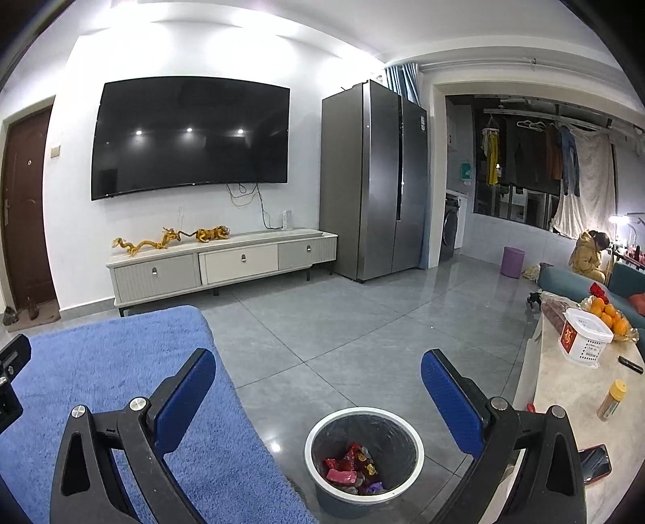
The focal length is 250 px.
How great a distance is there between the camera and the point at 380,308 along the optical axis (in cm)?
166.5

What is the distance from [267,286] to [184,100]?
1.629 metres

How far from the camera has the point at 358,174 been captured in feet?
6.066

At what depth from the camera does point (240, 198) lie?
6.006 feet

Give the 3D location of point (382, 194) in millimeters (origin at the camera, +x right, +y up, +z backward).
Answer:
(528, 717, -1916)

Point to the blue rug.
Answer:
(101,387)

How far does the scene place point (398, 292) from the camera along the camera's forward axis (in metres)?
1.966

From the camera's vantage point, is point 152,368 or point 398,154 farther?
point 398,154

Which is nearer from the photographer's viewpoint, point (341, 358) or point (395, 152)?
point (341, 358)

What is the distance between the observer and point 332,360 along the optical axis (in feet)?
3.672

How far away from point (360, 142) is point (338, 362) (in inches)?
64.49

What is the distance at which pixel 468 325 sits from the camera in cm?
142.2

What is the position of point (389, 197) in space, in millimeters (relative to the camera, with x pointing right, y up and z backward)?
(609, 716, -1982)

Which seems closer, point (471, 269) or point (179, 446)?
point (179, 446)

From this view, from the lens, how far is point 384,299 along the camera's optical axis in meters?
1.818

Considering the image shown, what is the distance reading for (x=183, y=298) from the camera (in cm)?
167.6

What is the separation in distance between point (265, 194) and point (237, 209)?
0.279 meters

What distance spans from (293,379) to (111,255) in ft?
5.001
